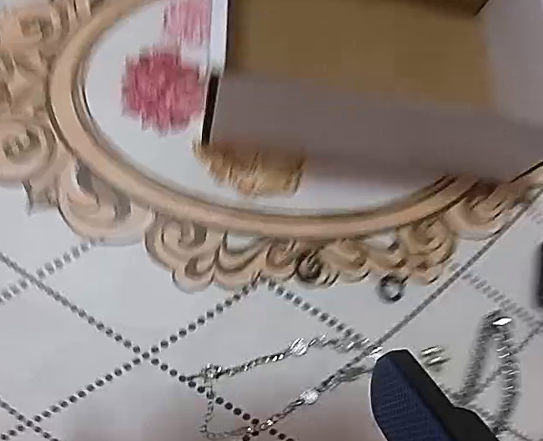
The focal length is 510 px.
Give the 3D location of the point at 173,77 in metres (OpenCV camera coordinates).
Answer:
(-0.049, -0.073, 0.253)

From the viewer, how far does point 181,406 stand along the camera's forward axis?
0.215m

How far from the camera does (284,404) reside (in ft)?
0.735

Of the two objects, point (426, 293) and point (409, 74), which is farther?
point (409, 74)

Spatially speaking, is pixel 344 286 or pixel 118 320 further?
pixel 344 286

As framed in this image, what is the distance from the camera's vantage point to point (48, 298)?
0.703 feet

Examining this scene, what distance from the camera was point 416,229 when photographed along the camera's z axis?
0.844ft

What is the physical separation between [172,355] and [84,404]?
0.150ft

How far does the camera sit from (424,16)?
0.293 meters

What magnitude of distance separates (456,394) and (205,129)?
182mm

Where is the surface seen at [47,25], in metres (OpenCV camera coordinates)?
(-0.120, -0.109, 0.247)

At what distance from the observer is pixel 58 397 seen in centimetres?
20.5

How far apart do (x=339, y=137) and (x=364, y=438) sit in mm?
140

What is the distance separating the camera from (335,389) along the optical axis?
9.06 inches

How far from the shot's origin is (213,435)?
21.5 centimetres

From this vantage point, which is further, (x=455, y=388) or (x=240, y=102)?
(x=455, y=388)

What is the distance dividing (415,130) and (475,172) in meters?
0.065

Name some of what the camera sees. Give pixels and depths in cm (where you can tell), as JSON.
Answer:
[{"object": "heavy silver link chain", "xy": [493, 373]}, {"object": "open cardboard box", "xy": [364, 29], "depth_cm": 28.1}, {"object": "white tablecloth", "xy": [5, 306], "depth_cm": 20.9}, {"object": "thin silver chain", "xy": [280, 389]}]
